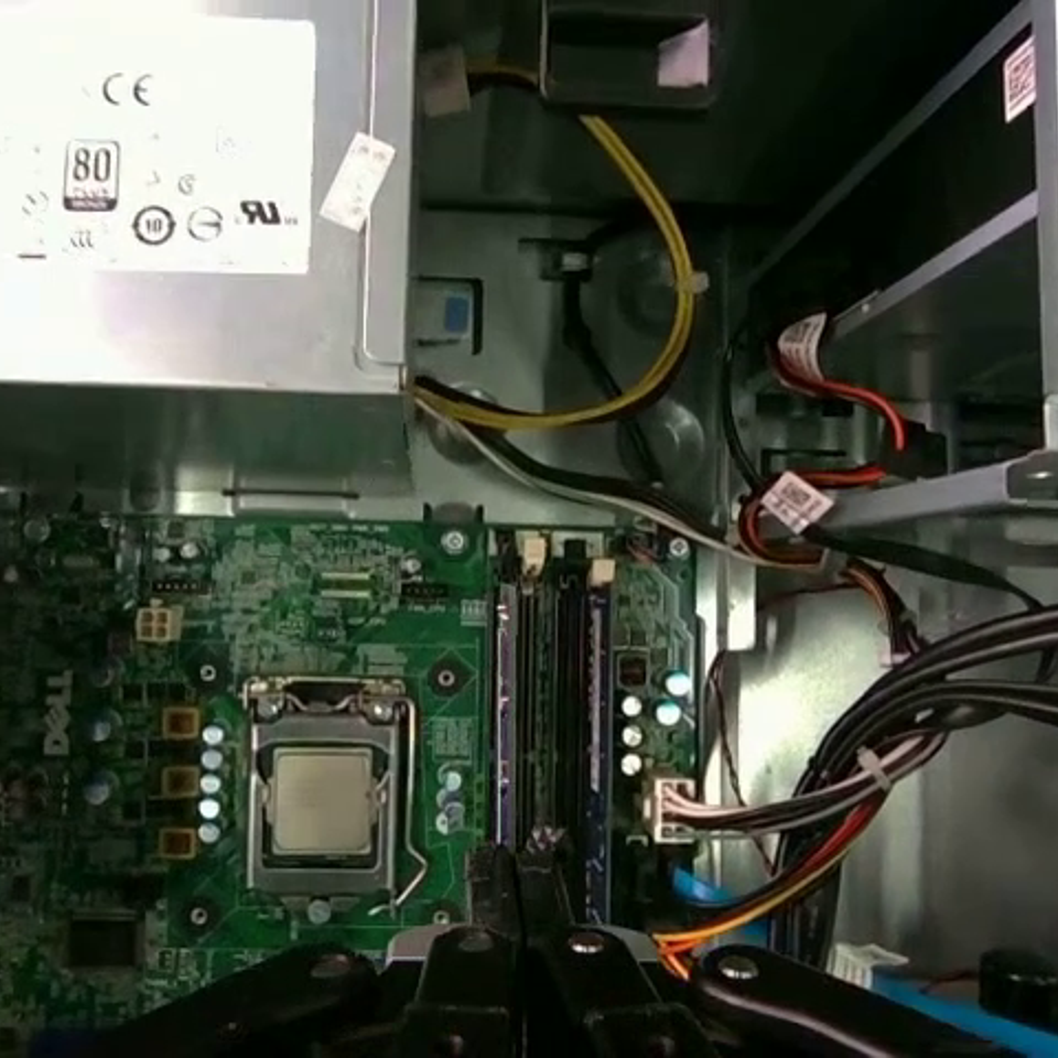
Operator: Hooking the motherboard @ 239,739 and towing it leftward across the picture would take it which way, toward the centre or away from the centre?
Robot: away from the centre
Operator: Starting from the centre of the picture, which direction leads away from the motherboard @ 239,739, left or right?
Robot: right
